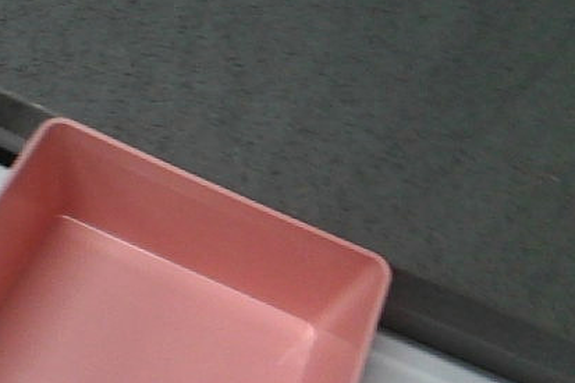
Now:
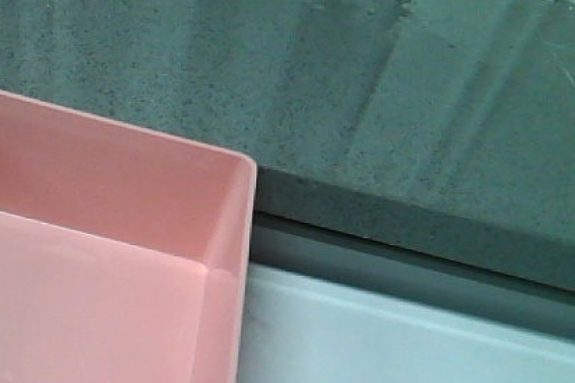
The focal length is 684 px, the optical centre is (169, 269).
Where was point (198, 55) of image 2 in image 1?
[363, 72]
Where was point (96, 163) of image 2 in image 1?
[219, 229]
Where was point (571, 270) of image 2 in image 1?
out of view
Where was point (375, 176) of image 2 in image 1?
[530, 290]
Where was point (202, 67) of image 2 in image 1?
[364, 95]
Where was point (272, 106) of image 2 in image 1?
[433, 165]
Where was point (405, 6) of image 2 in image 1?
out of view
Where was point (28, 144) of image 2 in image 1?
[151, 198]
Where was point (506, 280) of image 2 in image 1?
out of view
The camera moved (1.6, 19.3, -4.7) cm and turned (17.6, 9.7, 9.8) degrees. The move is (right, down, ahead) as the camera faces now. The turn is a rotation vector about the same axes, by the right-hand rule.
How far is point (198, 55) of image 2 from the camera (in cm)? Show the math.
Match in image 1: (363, 72)
Lens distortion: small
Corrected for the turn = (363, 72) rotated by (-17.6, -9.7, -9.8) degrees = (221, 271)
Disparity in y = 271 - 55 = 216 px
Pixels from centre = 271 - 269 = 2 px
Depth = (focal length × move down - pixels from centre × move ahead) / disparity = (684 × 19.3 - 2 × (-4.7)) / 216 = (13201.2 - (-9.4)) / 216 = 13210.6 / 216 = 61.2 cm
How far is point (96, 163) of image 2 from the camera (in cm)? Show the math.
Match in image 1: (219, 229)
Lens distortion: small
Corrected for the turn = (219, 229) rotated by (-17.6, -9.7, -9.8) degrees = (113, 444)
Disparity in y = 444 - 163 = 281 px
Pixels from centre = 444 - 269 = 175 px
Depth = (focal length × move down - pixels from centre × move ahead) / disparity = (684 × 19.3 - 175 × (-4.7)) / 281 = (13201.2 - (-822.5)) / 281 = 14023.7 / 281 = 49.9 cm
